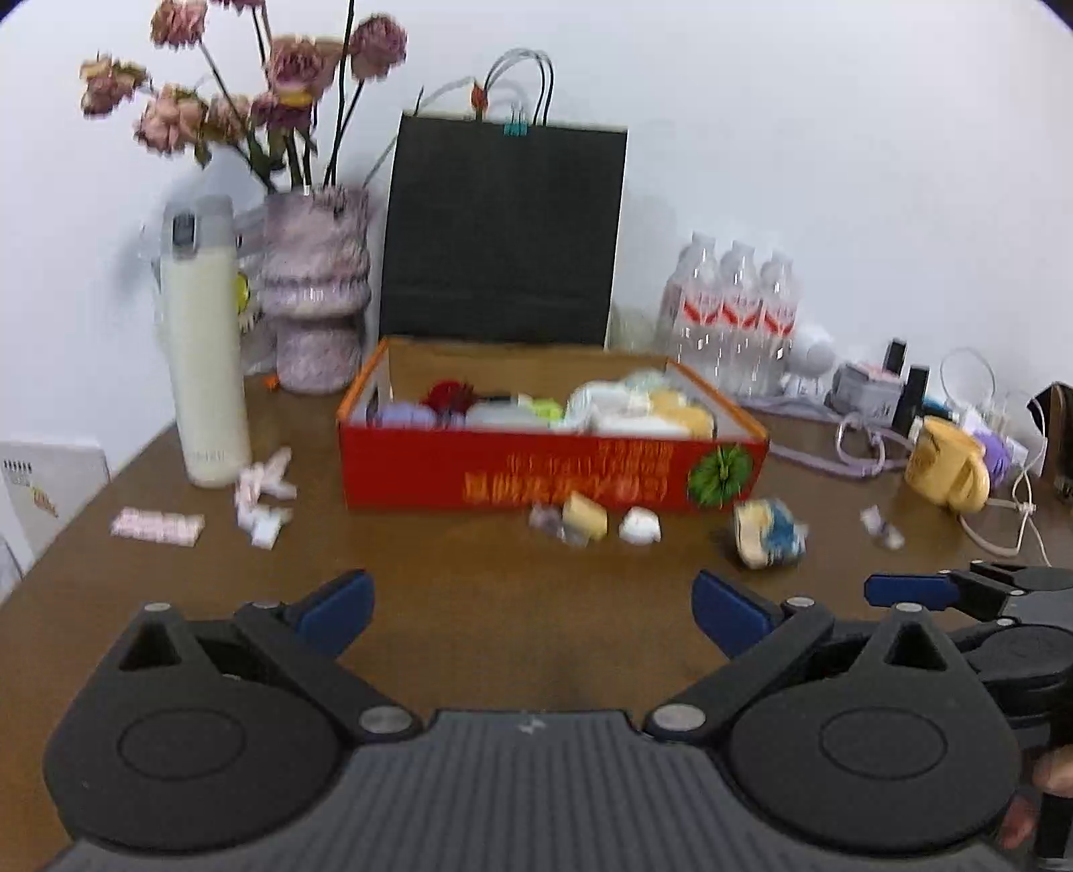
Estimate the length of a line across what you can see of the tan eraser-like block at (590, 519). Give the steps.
True size ≈ 3.6 cm
Edge pixels: (564, 504), (607, 529)
Size in the image = √((607 − 564)² + (529 − 504)²) = 50 px
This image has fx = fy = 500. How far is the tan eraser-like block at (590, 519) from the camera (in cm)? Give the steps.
Depth = focal length × true size / size in the image = 500 × 3.6 / 50 = 36.0 cm
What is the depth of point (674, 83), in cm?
52.1
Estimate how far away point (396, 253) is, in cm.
50.0
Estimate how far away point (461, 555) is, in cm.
32.7
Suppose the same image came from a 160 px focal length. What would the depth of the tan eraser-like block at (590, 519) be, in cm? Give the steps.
Depth = focal length × true size / size in the image = 160 × 3.6 / 50 = 11.5 cm
